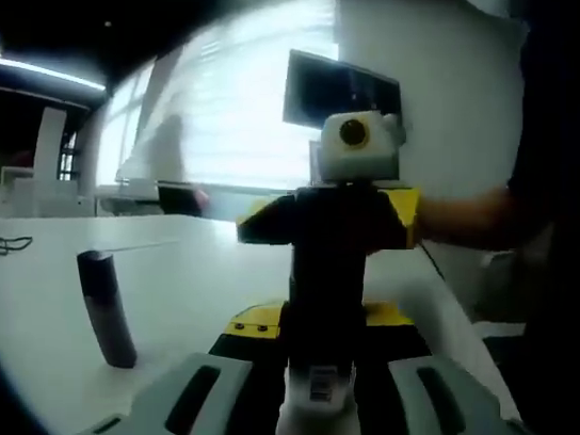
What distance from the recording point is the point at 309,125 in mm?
922

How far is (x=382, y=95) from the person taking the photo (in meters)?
0.99

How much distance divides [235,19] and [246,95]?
3.863 ft

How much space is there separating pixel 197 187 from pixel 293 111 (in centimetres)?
114.0

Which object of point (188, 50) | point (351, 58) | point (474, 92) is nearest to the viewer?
point (474, 92)

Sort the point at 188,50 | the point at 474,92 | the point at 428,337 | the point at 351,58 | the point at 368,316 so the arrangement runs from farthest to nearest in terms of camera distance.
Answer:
the point at 188,50 → the point at 351,58 → the point at 474,92 → the point at 428,337 → the point at 368,316

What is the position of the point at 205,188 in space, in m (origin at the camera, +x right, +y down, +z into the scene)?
(-0.668, -0.222, 1.681)

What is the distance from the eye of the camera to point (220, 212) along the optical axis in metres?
1.62

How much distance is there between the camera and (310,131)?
4.455 feet

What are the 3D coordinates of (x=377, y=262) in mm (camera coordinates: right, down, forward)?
(184, 98, 447)

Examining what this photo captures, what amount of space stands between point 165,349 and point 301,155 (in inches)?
53.11

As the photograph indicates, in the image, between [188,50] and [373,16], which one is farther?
[188,50]

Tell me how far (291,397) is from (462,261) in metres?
1.24

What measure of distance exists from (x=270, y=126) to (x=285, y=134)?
5.56 inches

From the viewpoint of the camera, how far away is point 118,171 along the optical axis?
2332 millimetres

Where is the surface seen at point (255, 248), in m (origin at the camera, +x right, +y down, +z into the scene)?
(-0.086, 0.078, 0.554)

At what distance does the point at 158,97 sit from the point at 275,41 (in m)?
1.54

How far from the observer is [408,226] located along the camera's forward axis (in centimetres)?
7.4

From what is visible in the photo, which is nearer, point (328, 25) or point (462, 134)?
point (462, 134)

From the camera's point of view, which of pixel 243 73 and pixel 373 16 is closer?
pixel 373 16

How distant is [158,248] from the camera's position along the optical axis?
1.469ft

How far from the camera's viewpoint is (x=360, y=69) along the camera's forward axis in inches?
37.36

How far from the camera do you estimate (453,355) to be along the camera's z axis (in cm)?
12.4
